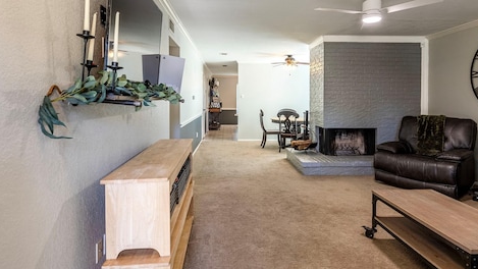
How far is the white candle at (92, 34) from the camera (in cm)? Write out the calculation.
Endpoints: (94, 13), (89, 61)
Actual size ≈ 25.4 cm
Size in pixels = sqrt((94 - 89)^2 + (61 - 13)^2) = 48 px
Focal length ≈ 280 px
Distance from the camera = focal length * actual size / size in pixels = 280 * 25.4 / 48 = 148.2 cm
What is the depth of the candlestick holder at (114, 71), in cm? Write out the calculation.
Endpoints: (118, 63), (109, 90)
Actual size ≈ 14.3 cm
Size in pixels = sqrt((118 - 109)^2 + (90 - 63)^2) = 28 px
Distance from the camera = focal length * actual size / size in pixels = 280 * 14.3 / 28 = 143.0 cm
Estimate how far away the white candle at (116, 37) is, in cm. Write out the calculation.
Endpoints: (117, 11), (115, 63)
Actual size ≈ 27.8 cm
Size in pixels = sqrt((117 - 115)^2 + (63 - 11)^2) = 52 px
Distance from the camera = focal length * actual size / size in pixels = 280 * 27.8 / 52 = 149.7 cm
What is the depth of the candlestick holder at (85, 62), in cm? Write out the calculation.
Endpoints: (83, 30), (88, 74)
Actual size ≈ 21.6 cm
Size in pixels = sqrt((88 - 83)^2 + (74 - 30)^2) = 44 px
Distance from the camera = focal length * actual size / size in pixels = 280 * 21.6 / 44 = 137.5 cm
